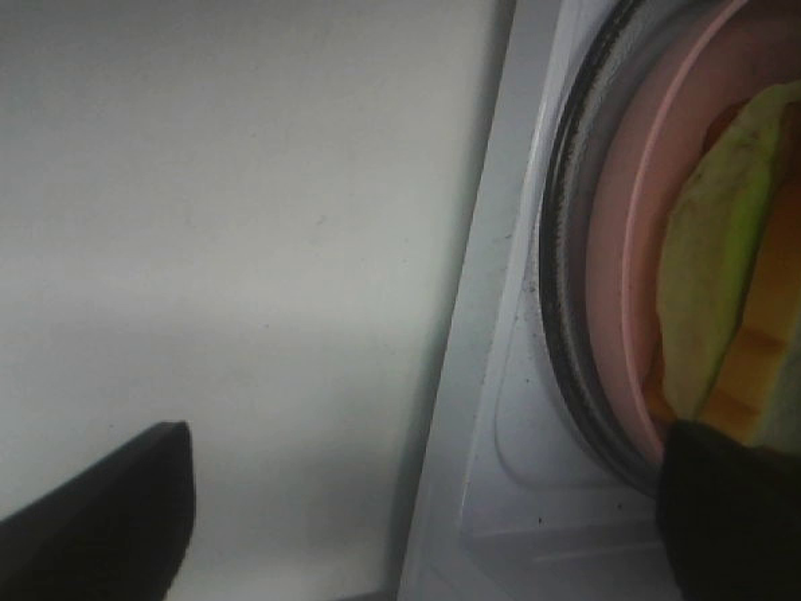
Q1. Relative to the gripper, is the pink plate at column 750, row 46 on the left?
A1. no

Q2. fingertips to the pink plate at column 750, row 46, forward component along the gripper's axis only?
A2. Roughly 6 inches.

